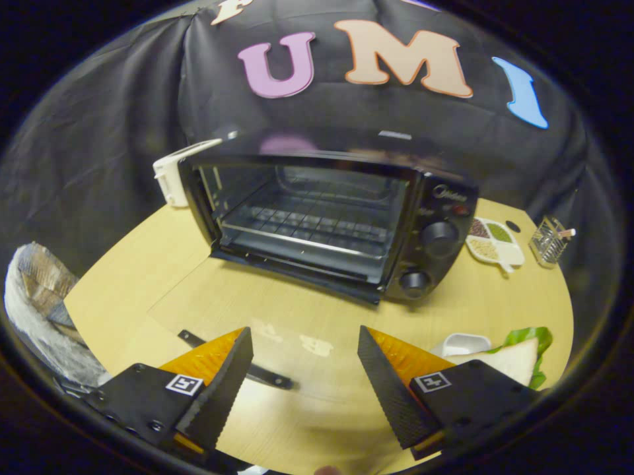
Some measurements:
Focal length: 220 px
Estimate the distance from the camera to pixel (263, 340). [millimetres] Return JSON. -> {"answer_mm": 235}
Pixel (212, 134) is how far from the camera in millimetres? Return JSON. -> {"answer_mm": 712}
Measure how far pixel (263, 340) and pixel (366, 90) are from each other. [millimetres] Return JSON. -> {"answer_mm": 691}
Which sits further from the lens, pixel (426, 253) or pixel (416, 129)? Return JSON. -> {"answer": "pixel (416, 129)"}
What depth does the camera see pixel (205, 204) at in millimetres? Return JSON. -> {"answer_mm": 269}
Please give distance of pixel (212, 134) from pixel (426, 253). [millimetres] Return JSON. -> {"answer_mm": 893}
